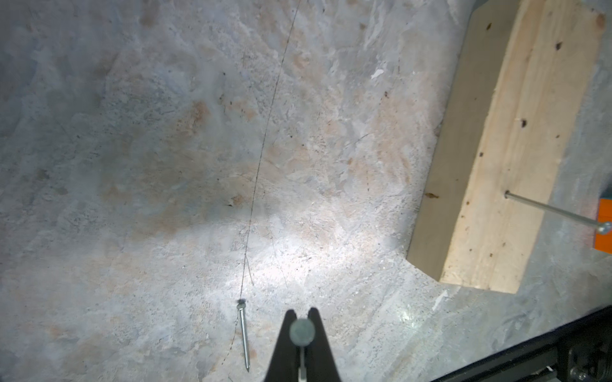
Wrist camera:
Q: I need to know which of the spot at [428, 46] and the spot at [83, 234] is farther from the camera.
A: The spot at [428, 46] is farther.
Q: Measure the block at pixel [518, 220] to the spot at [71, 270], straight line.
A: I get 32.9 cm.
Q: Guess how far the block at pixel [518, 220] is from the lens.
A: 16.3 cm.
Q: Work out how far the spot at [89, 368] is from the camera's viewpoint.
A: Roughly 16.1 cm from the viewpoint.
